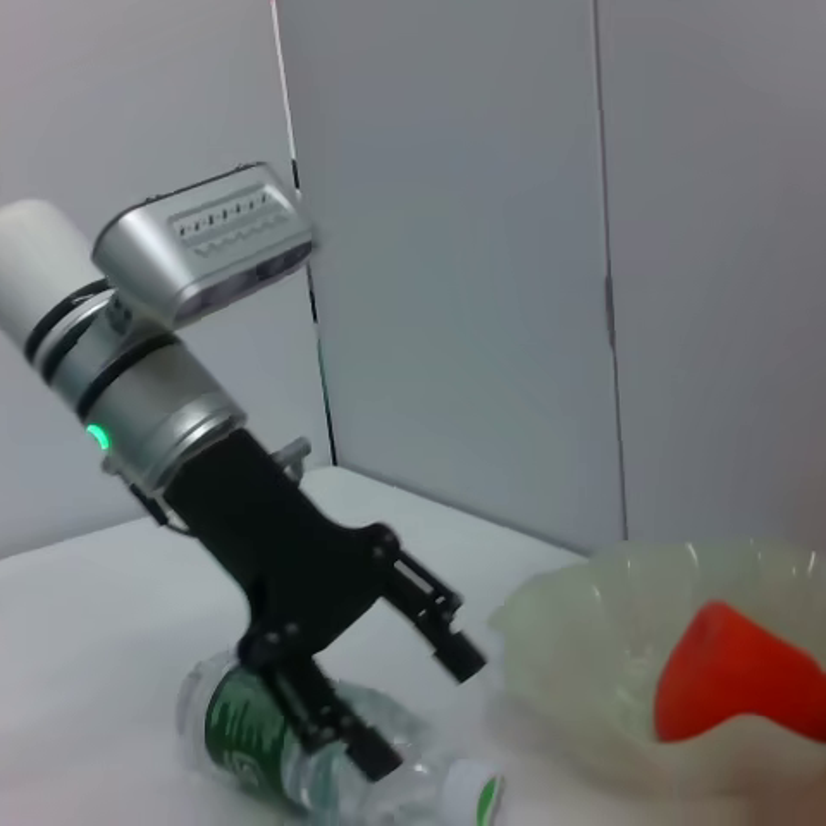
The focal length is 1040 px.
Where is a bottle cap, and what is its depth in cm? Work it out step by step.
Location: (470, 792)
Edges: (440, 789), (498, 800)
Span in pixels = √((498 − 440)² + (800 − 789)²) = 59 px
True span ≈ 2.4 cm
Distance = focal length × true span / span in pixels = 1040 × 2.4 / 59 = 42.3 cm
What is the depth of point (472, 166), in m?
0.77
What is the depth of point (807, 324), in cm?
55.7
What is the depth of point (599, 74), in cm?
64.4
